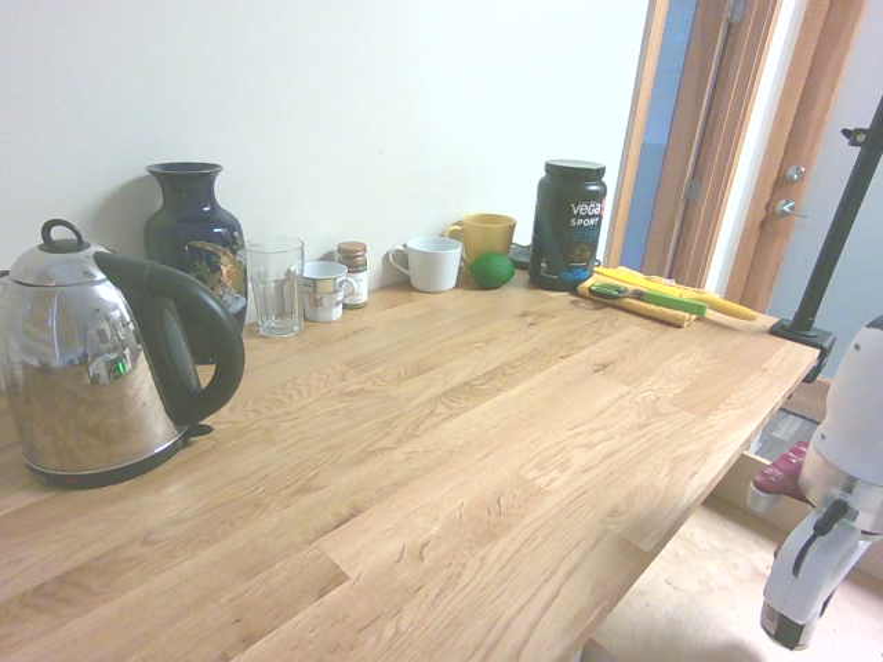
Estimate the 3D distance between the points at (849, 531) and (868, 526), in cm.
1.6
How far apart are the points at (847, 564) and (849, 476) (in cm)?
9.9
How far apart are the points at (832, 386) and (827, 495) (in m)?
0.09
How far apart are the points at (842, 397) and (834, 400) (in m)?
0.01
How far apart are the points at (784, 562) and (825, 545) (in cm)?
3.4
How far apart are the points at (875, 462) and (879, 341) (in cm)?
9.6
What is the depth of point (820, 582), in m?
0.42
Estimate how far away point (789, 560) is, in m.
0.44
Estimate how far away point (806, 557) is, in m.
0.42
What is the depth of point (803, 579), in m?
0.43
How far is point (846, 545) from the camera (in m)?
0.44
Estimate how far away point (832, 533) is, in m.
0.45
